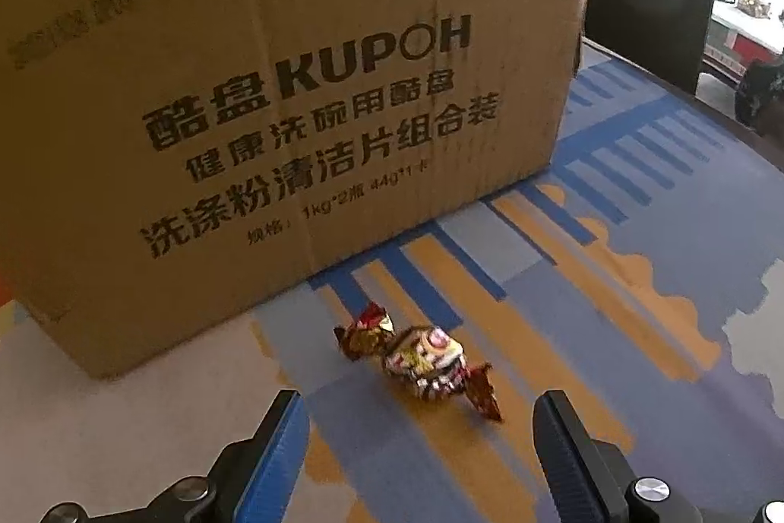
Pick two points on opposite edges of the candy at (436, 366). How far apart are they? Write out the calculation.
True size ≈ 5.4 cm
Edges: (354, 320), (496, 399)
Size in pixels = √((496 - 354)² + (399 - 320)²) = 162 px
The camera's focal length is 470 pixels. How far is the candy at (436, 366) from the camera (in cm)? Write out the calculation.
Depth = focal length · true size / size in pixels = 470 · 5.4 / 162 = 15.7 cm
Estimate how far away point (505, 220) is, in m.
0.207
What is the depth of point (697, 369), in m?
0.157
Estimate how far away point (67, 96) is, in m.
0.082
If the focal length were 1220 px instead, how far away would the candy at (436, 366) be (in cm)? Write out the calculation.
Depth = focal length · true size / size in pixels = 1220 · 5.4 / 162 = 40.7 cm
